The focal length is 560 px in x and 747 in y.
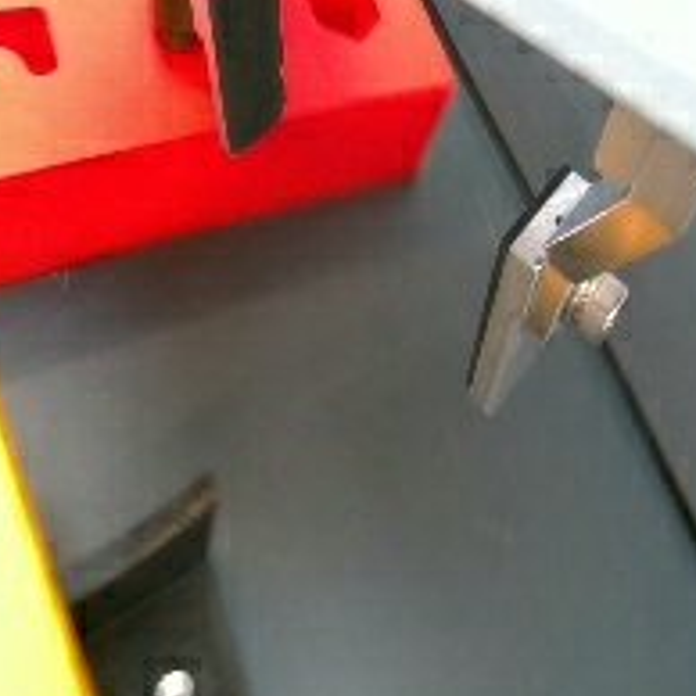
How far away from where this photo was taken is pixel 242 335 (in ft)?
0.78

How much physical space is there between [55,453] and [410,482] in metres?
0.14

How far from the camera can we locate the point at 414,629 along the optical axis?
218mm

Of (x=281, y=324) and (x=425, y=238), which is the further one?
(x=425, y=238)

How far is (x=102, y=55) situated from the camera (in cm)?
20.4

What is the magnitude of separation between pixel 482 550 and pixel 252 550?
9.6 centimetres

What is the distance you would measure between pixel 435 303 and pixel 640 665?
14.6cm

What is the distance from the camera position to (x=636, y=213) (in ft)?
0.28

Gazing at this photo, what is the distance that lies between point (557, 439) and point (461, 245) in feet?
0.28

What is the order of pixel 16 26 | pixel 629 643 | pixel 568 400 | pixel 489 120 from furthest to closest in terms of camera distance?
pixel 489 120 > pixel 568 400 > pixel 629 643 > pixel 16 26

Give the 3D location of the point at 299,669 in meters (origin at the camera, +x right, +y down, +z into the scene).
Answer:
(-0.018, 0.087, 0.202)

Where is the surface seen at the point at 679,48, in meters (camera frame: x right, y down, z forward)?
(0.032, -0.022, 0.054)

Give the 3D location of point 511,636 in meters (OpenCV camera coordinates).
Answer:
(0.066, 0.087, 0.227)

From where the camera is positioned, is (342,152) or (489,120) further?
(489,120)

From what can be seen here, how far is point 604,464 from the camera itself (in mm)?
267

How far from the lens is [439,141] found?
1.005 ft

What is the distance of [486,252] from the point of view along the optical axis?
0.951 ft

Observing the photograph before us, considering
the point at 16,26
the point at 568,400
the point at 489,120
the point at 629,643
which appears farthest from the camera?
the point at 489,120

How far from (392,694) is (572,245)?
159 mm

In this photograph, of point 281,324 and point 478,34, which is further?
point 478,34

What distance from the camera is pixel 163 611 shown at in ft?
0.62

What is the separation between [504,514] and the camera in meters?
0.24

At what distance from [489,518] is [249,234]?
0.14 meters
